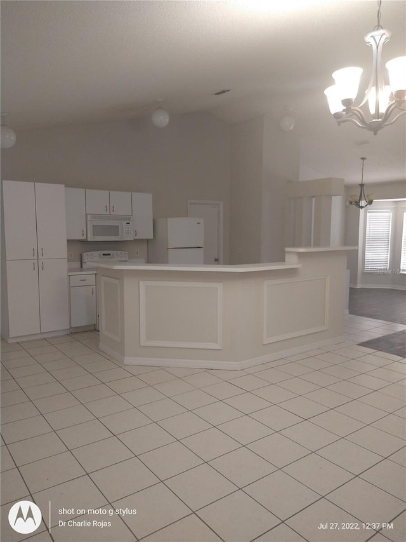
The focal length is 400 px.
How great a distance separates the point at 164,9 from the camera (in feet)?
8.57

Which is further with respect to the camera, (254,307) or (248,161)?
(248,161)

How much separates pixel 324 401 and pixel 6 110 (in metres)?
4.11

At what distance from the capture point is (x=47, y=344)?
4.83m

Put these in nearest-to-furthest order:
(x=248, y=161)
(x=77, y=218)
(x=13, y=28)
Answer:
(x=13, y=28)
(x=77, y=218)
(x=248, y=161)

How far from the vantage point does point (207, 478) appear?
2.21 m

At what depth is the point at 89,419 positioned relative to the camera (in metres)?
2.89

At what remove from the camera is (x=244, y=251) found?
693 centimetres

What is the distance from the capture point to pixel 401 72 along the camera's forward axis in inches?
102

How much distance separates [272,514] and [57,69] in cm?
347

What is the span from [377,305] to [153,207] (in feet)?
14.7

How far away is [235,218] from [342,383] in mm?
4110

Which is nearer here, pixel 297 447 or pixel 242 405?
pixel 297 447

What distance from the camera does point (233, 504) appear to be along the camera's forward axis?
2.00m

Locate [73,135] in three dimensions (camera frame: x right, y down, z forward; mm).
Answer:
(-1806, -1899, 5535)

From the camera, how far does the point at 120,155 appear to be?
19.7ft

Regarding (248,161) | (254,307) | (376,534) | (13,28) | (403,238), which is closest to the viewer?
(376,534)

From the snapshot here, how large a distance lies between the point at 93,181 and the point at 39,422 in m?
3.80

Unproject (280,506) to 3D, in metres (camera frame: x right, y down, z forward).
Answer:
(0.39, 1.18, 1.99)

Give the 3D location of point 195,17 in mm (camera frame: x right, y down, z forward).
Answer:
(-52, -1790, 2799)

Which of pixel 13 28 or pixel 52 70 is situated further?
pixel 52 70

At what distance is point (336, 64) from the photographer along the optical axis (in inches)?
170

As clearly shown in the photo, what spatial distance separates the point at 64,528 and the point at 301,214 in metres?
5.69
